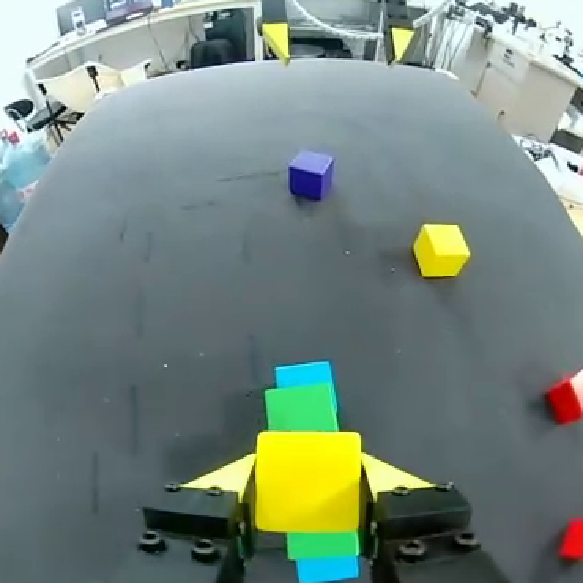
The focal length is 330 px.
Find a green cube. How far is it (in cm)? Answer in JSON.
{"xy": [297, 408], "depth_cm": 14.3}
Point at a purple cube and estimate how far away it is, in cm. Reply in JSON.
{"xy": [311, 172], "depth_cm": 25.2}
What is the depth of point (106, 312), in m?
0.23
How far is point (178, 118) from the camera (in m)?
0.35
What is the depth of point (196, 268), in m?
0.24
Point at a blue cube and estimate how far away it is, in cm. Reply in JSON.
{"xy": [314, 571], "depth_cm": 13.4}
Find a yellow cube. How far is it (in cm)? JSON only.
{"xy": [308, 468], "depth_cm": 9.0}
